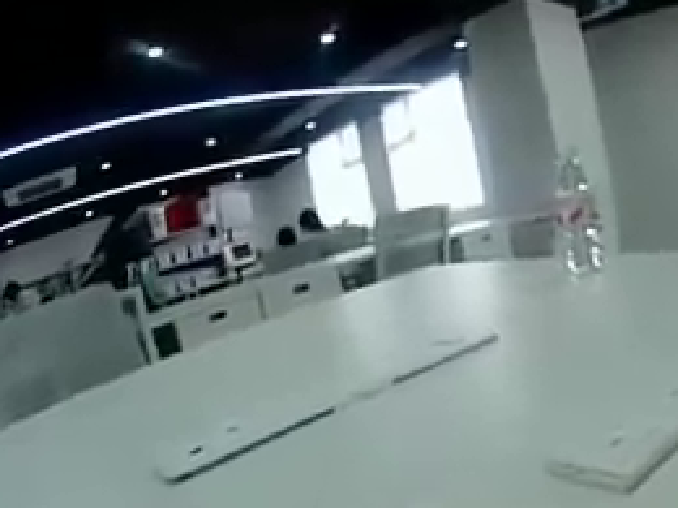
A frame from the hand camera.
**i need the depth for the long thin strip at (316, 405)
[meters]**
approx. 0.399 m

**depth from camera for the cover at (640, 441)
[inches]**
approx. 8.1 in

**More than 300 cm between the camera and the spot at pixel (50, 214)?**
yep

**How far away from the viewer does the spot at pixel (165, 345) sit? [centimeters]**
approx. 225.0 cm

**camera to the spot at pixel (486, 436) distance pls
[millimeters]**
approx. 265 mm

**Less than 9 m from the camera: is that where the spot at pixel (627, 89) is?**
yep

